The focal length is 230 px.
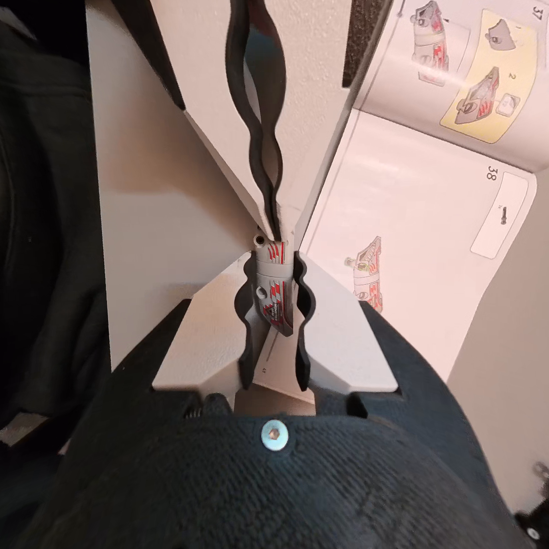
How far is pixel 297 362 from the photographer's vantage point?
0.270 ft

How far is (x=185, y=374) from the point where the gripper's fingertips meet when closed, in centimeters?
10.0

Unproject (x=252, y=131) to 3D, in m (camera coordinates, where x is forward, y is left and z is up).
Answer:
(0.087, 0.008, 0.054)

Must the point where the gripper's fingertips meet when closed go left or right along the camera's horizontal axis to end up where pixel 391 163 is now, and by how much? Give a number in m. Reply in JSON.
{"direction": "right", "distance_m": 0.076}

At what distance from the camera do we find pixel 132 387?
0.204 ft

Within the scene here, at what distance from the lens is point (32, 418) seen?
0.898 feet

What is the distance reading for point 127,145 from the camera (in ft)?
0.510

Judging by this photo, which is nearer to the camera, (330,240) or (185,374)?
(185,374)

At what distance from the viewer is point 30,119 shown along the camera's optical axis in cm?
16.5

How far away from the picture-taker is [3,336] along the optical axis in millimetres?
163

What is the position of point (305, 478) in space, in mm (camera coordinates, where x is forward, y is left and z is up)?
(44, -6, -39)

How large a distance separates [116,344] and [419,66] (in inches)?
10.19

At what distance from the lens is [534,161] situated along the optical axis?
0.145 m

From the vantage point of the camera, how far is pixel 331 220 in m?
0.156

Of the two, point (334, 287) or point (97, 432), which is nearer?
point (97, 432)

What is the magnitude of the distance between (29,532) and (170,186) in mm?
159

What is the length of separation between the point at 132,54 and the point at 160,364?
7.88 inches

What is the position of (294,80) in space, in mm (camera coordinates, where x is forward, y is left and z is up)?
(74, -6, 62)

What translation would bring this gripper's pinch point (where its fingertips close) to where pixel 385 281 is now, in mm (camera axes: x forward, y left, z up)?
(5, -76, -19)

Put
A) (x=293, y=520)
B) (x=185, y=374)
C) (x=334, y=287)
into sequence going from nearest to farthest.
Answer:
(x=293, y=520)
(x=185, y=374)
(x=334, y=287)

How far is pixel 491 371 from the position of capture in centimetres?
15.9

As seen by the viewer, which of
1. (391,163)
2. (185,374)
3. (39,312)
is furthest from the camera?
(39,312)

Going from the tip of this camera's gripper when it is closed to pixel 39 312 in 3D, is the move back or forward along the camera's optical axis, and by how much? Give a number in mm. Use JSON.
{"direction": "forward", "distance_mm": 26}

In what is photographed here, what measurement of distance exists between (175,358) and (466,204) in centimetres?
19.0

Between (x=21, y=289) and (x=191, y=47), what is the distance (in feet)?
0.652

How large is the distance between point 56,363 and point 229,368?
0.207m

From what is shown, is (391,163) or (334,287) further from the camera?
(391,163)
